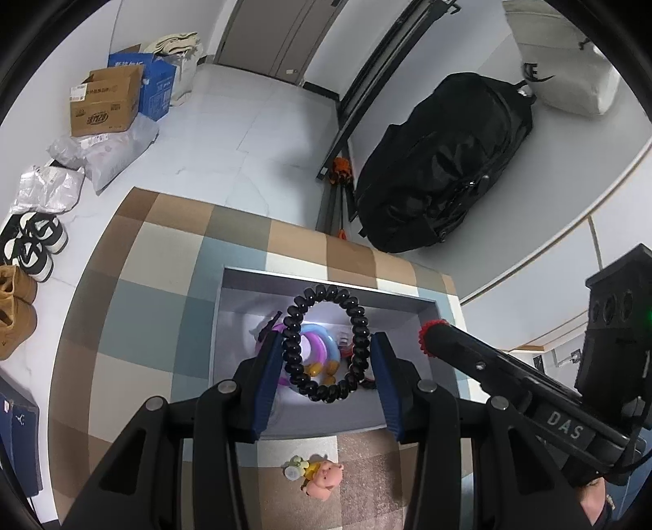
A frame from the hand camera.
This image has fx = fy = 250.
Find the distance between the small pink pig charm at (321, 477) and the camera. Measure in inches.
5.3 inches

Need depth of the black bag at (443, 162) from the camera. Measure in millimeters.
364 millimeters

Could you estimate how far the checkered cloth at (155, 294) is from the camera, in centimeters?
16.5 centimeters

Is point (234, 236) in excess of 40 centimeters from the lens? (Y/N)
N

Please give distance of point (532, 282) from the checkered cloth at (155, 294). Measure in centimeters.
62.0 centimeters

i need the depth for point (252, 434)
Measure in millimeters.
62 millimeters

